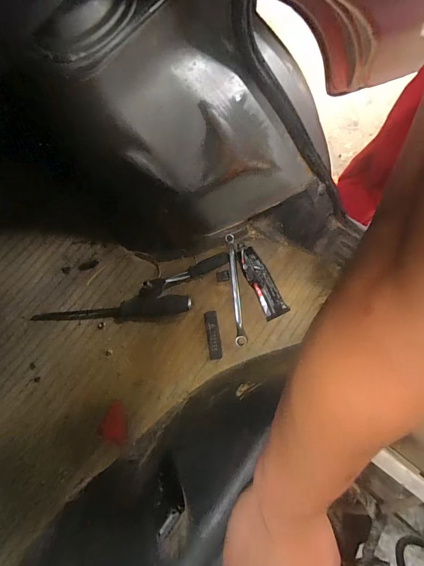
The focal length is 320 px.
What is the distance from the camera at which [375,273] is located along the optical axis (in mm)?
156

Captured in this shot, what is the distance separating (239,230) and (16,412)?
471 mm

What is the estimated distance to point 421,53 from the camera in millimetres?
705

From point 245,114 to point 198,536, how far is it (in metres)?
0.508

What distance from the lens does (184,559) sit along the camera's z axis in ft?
0.968

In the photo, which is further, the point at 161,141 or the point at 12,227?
the point at 12,227

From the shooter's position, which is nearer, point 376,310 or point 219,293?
point 376,310

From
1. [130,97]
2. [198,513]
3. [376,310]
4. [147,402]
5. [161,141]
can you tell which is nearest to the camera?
[376,310]

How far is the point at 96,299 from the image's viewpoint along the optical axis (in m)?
0.544

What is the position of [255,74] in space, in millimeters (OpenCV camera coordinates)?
(61, -292, 445)

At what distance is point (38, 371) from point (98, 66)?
0.448m

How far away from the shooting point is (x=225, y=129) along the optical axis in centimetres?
45.1

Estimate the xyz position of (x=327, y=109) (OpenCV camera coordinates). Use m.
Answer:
(0.563, -0.846, 1.546)

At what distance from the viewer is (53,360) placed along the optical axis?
20.74 inches

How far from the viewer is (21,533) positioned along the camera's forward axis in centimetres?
42.9

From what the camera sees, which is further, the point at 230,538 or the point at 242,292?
the point at 242,292

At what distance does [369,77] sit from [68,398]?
92.4cm

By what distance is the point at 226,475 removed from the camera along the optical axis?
1.021 ft

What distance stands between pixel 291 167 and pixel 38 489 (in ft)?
2.056

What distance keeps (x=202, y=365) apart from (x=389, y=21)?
68.1 centimetres

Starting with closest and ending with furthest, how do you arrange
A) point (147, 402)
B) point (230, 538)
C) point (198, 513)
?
point (230, 538)
point (198, 513)
point (147, 402)

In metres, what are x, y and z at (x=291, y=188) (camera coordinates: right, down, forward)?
(0.139, -0.164, 0.552)

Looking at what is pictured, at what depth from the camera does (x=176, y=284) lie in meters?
0.544
